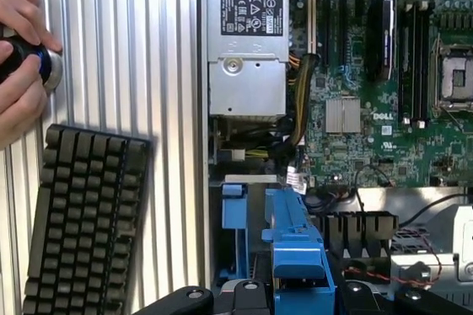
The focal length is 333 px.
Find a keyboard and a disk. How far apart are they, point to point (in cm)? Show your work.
Keyboard: pixel (80, 234), depth ≈ 41.2 cm
Disk: pixel (297, 242), depth ≈ 13.4 cm
Gap in the image plane ≈ 25.4 cm
Depth gap = 41.2 - 13.4 = 27.8 cm
Straight-line distance = √(gap in the image plane² + depth gap²) = √(25.4² + 27.8²) = 37.7 cm
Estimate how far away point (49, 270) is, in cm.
41.3
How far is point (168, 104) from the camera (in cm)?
43.7
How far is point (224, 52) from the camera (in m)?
0.27
